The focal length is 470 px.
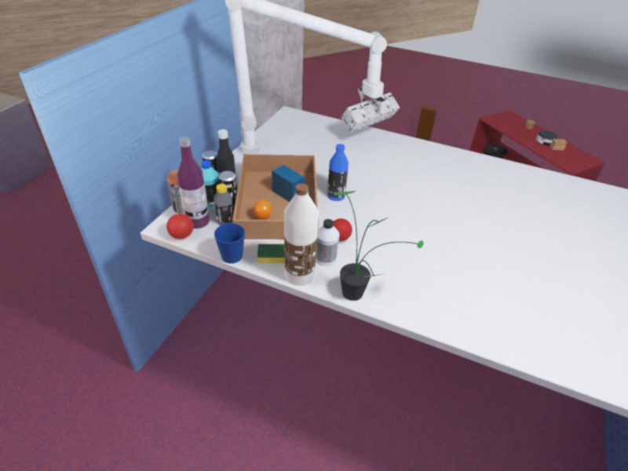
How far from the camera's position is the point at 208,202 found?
61.21 inches

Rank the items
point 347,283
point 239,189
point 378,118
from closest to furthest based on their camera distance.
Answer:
point 347,283 < point 239,189 < point 378,118

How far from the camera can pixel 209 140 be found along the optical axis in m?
2.129

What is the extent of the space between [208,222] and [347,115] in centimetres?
70.2

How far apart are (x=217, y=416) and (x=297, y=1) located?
2229 mm

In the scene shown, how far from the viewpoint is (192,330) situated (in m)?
2.335

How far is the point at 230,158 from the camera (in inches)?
60.51

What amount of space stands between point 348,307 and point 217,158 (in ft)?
2.199

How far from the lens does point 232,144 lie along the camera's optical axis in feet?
7.646

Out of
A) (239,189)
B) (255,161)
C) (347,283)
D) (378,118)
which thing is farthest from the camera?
(378,118)

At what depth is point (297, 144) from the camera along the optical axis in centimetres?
189.9

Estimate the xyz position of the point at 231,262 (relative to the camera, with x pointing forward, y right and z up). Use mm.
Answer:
(1370, -241, -80)

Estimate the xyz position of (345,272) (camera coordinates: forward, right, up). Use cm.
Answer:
(125.8, 8.4, -10.1)

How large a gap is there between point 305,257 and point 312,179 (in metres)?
0.536

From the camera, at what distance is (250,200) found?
160.2 centimetres

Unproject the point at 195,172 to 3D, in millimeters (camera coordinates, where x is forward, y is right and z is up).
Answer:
(1363, -348, 185)

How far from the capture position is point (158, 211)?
1.933 m

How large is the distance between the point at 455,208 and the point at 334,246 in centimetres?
53.2

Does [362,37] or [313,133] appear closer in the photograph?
[362,37]

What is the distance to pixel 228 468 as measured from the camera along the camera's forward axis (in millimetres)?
1846

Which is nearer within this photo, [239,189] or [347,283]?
[347,283]

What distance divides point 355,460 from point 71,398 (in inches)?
49.48
